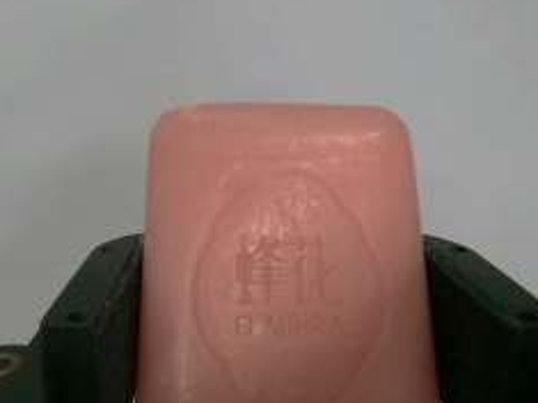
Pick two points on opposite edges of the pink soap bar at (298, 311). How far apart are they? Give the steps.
Real span ≈ 4.7 cm
Endpoints: (143, 311), (426, 311)
Apparent span = 426 - 143 = 283 px
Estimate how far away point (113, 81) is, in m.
0.17
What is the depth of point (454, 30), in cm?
18.9
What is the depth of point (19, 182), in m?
0.16
